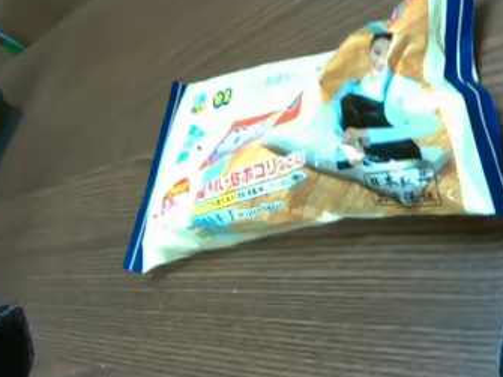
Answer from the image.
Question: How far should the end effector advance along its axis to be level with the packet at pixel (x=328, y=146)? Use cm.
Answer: Looks like 11.0 centimeters.

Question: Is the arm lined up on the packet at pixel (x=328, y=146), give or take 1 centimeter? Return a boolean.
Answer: False

